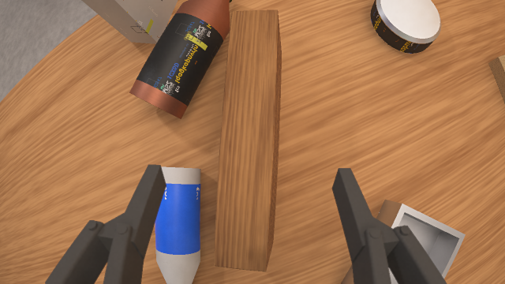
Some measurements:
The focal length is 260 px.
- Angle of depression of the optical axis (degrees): 79°
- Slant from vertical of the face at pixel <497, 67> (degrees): 1°
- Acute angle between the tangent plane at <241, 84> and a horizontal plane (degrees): 0°
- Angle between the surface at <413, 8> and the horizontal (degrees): 0°
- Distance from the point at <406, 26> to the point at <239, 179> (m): 0.235 m
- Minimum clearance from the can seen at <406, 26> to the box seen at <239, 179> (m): 0.116 m
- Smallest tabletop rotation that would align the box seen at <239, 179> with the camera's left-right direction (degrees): 87°
